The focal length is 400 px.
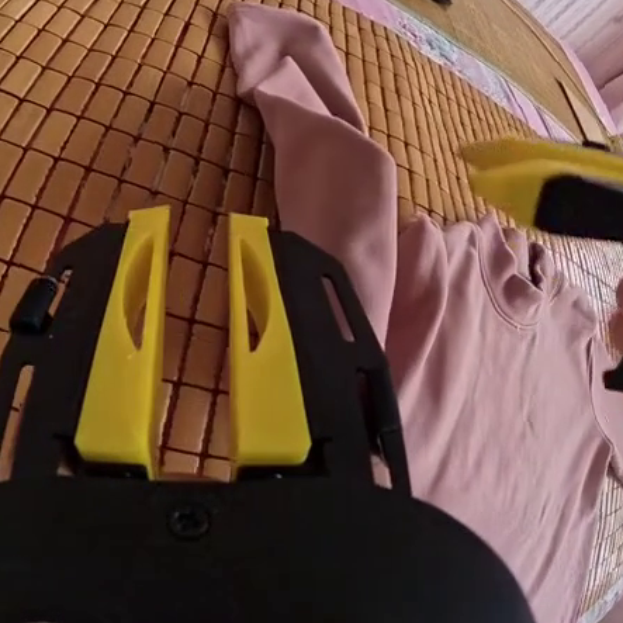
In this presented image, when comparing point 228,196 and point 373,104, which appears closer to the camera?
point 228,196

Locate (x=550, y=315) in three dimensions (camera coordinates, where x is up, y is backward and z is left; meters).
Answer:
(-0.019, -0.439, -0.283)

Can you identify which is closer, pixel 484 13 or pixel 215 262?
pixel 215 262

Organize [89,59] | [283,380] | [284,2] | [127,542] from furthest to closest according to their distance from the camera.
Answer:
[284,2], [89,59], [283,380], [127,542]

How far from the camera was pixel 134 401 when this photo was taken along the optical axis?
68 millimetres

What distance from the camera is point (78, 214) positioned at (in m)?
0.20

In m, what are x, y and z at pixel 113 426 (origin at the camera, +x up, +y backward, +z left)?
(-0.022, -0.064, 0.034)

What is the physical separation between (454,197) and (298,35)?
0.784ft

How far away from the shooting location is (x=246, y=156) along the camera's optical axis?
0.922 ft

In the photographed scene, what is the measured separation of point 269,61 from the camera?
1.014ft

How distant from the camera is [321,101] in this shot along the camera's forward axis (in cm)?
32.1

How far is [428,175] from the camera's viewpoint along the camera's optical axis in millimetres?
403

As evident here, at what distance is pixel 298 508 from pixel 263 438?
1.6 cm

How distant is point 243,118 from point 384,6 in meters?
0.42

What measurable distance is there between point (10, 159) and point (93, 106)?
7.4 cm

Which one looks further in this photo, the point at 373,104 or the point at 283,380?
the point at 373,104

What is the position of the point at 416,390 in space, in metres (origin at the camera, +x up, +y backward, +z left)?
(-0.060, -0.298, -0.079)

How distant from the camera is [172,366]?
0.22 metres

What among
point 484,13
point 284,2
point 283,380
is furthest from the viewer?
point 484,13

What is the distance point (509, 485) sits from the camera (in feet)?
1.14

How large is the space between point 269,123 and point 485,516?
14.94 inches

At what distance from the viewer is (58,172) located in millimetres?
200

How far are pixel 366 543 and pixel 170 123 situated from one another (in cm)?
28.2
